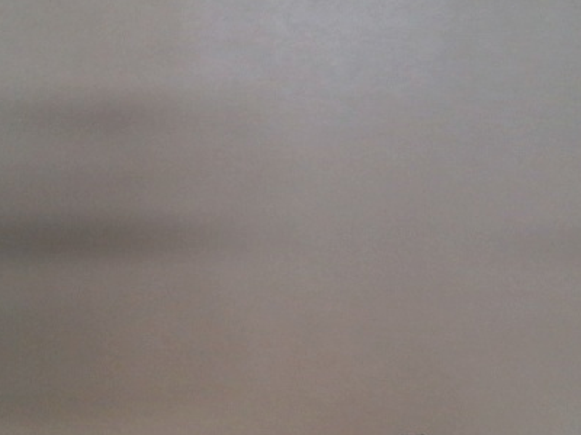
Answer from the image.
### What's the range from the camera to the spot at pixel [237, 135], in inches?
19.7 inches from the camera.

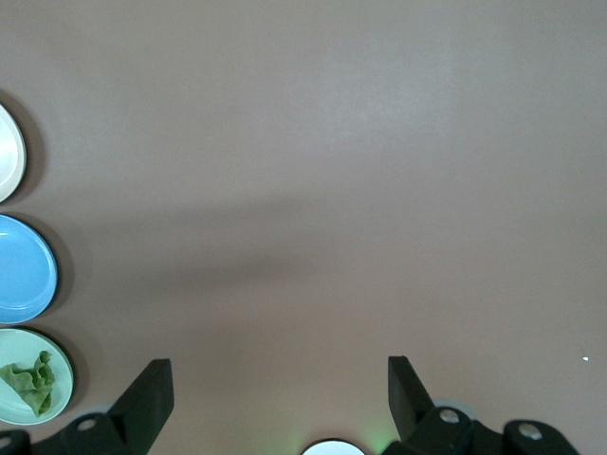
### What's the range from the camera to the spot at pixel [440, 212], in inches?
23.8 inches from the camera.

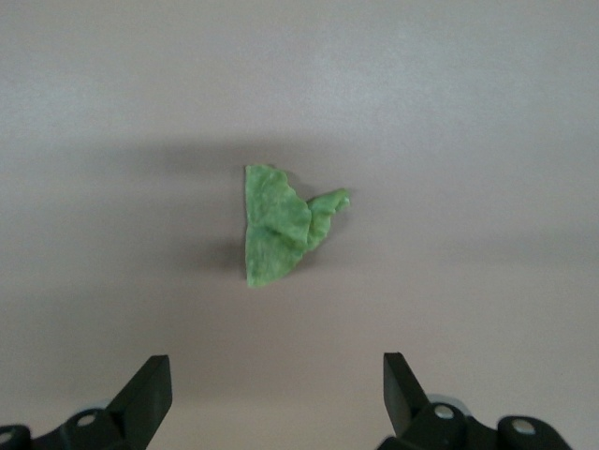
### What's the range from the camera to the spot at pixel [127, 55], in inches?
12.5 inches from the camera.

